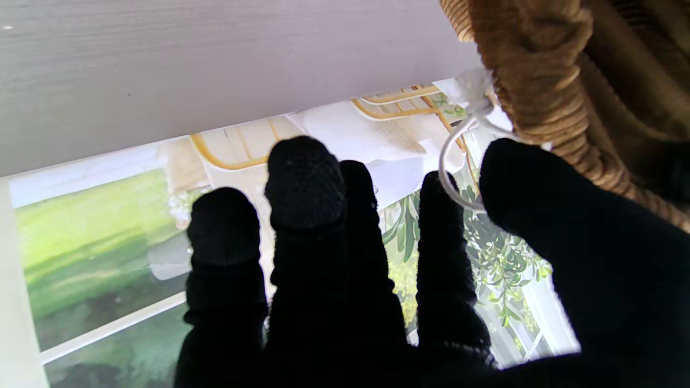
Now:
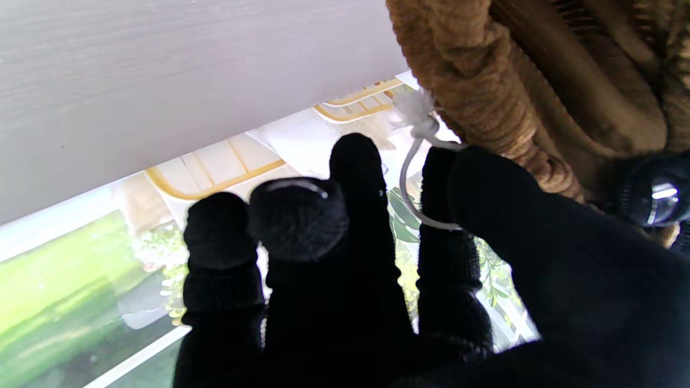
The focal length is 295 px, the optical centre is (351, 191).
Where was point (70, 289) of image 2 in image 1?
[108, 233]
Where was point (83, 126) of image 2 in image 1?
[150, 78]
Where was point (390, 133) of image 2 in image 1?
[421, 137]
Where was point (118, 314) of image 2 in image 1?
[147, 263]
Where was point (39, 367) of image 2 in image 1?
[69, 299]
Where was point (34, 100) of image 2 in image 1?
[118, 42]
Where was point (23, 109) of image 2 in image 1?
[108, 49]
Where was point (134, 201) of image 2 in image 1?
[176, 163]
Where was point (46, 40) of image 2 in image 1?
out of view
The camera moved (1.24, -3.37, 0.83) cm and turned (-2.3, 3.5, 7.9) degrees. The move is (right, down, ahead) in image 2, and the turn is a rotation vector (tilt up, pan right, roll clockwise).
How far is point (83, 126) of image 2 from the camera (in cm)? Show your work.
In image 1: (150, 78)
Lens distortion: small
With the camera's turn undone = (150, 78) rotated by (2.3, -3.5, -7.9) degrees = (103, 91)
Shift in y = 91 − 126 = -35 px
Pixels from centre = 91 − 191 = -100 px
Depth = (focal length × move down − pixels from centre × move ahead) / shift = (295 × (-3.37) − (-100) × 0.83) / (-35) = (-994.15 − (-83)) / (-35) = -911.15 / (-35) = 26.0 cm
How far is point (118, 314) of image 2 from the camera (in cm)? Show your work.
In image 1: (147, 263)
Lens distortion: small
With the camera's turn undone = (147, 263) rotated by (2.3, -3.5, -7.9) degrees = (133, 283)
Shift in y = 283 − 314 = -31 px
Pixels from centre = 283 − 191 = 92 px
Depth = (focal length × move down − pixels from centre × move ahead) / shift = (295 × (-3.37) − 92 × 0.83) / (-31) = (-994.15 − 76.36) / (-31) = -1070.51 / (-31) = 34.5 cm
